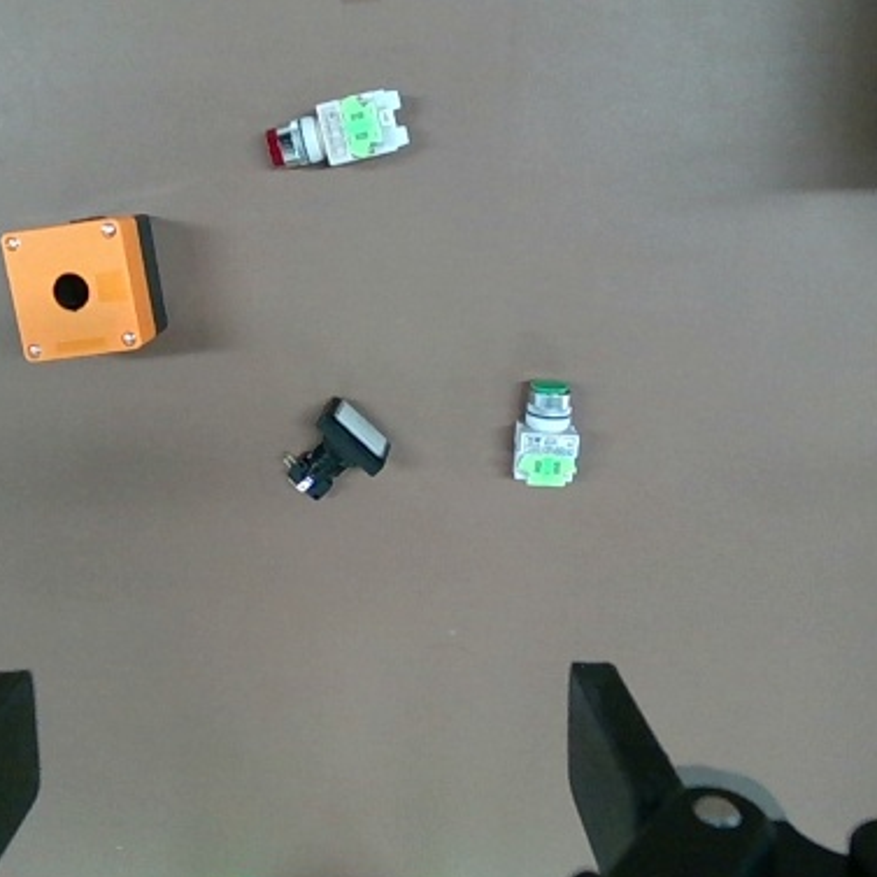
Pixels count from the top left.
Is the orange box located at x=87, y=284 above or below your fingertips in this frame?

above

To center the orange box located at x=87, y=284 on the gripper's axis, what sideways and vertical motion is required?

15.2 cm to the left, 6.4 cm up

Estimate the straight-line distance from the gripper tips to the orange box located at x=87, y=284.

40.1 cm

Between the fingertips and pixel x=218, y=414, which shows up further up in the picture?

pixel x=218, y=414

